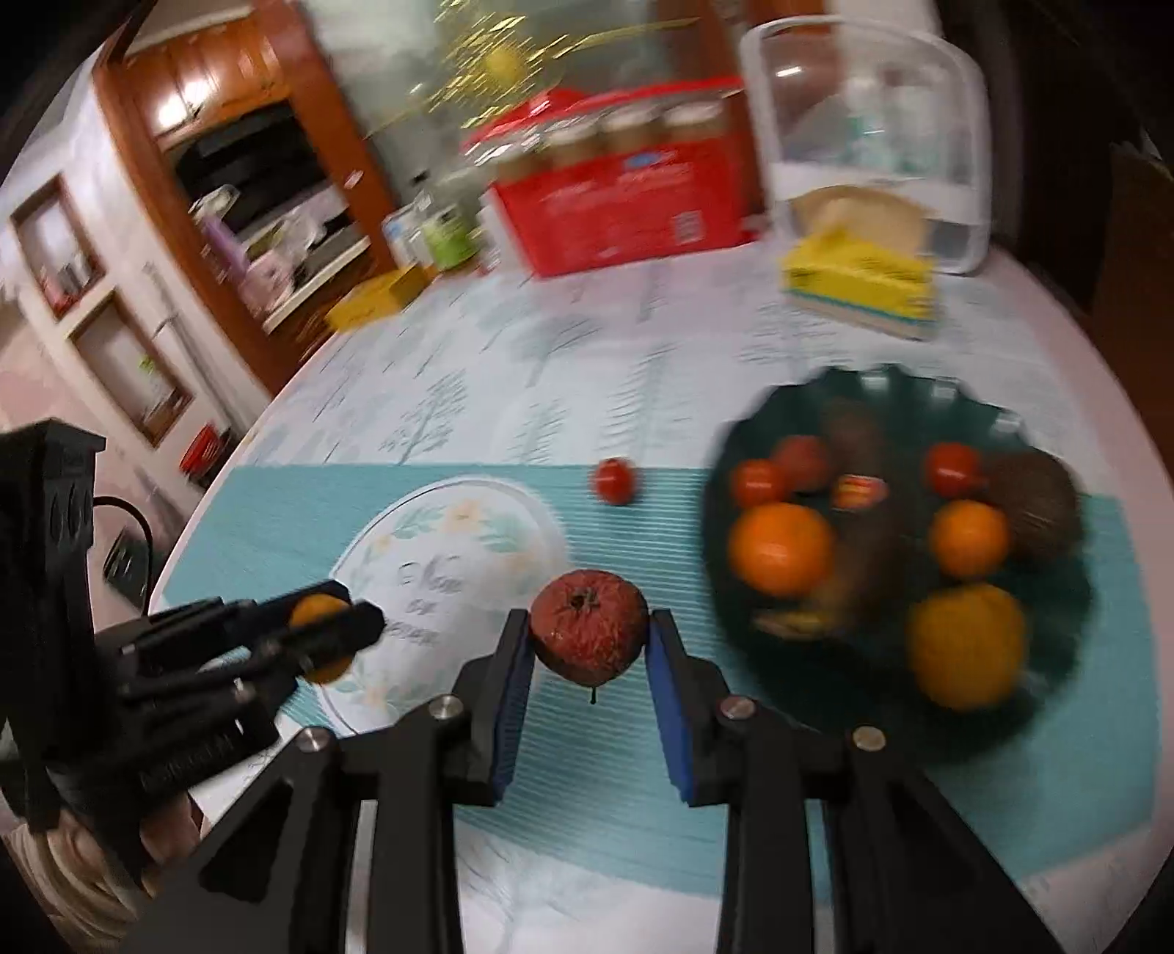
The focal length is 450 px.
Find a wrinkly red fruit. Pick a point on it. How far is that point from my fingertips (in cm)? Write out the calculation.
Where the fingertips would meet: pixel (593, 627), depth ~ 12.9 cm
Wrinkly red fruit: pixel (589, 623), depth ~ 10.8 cm
Forward = object depth - fingertip depth = 10.8 - 12.9 = -2.1 cm
Right of the fingertips ~ -0.1 cm
Down from the fingertips ~ -0.7 cm
Total distance = sqrt(forward**2 + right**2 + down**2) = sqrt((-2.1)**2 + (-0.1)**2 + (-0.7)**2) = 2.2 cm
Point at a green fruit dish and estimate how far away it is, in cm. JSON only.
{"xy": [866, 390], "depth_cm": 24.1}
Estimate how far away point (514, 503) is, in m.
0.295
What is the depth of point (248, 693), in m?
0.086
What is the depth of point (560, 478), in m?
0.297
